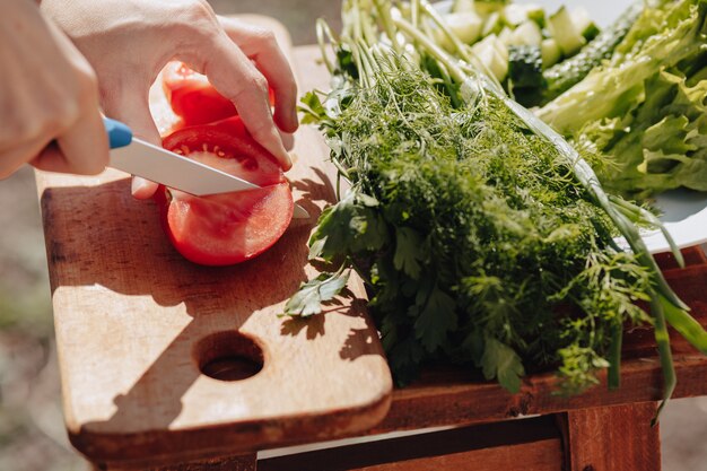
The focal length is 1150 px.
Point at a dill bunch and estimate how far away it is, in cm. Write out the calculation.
Pixel: (473, 234)
Endpoints: (311, 95), (605, 363)
Size in the image = √((605 - 311)² + (363 - 95)²) = 398 px
Real size ≈ 19.3 cm
Depth = focal length × real size / size in the image = 1150 × 19.3 / 398 = 55.8 cm
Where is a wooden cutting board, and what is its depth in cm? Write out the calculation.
Pixel: (200, 329)
Endpoints: (51, 271), (386, 403)
Size in the image = √((386 - 51)² + (403 - 271)²) = 360 px
Real size ≈ 17.9 cm
Depth = focal length × real size / size in the image = 1150 × 17.9 / 360 = 57.2 cm
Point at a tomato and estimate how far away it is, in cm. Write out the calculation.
Pixel: (226, 210)
Endpoints: (225, 120), (227, 264)
Size in the image = √((227 - 225)² + (264 - 120)²) = 144 px
Real size ≈ 7.7 cm
Depth = focal length × real size / size in the image = 1150 × 7.7 / 144 = 61.5 cm
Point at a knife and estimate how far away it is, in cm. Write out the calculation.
Pixel: (171, 167)
Endpoints: (110, 142), (306, 217)
Size in the image = √((306 - 110)² + (217 - 142)²) = 210 px
Real size ≈ 10.4 cm
Depth = focal length × real size / size in the image = 1150 × 10.4 / 210 = 57.0 cm
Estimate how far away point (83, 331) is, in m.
0.566
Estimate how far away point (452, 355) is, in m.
0.569
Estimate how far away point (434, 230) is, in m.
0.545
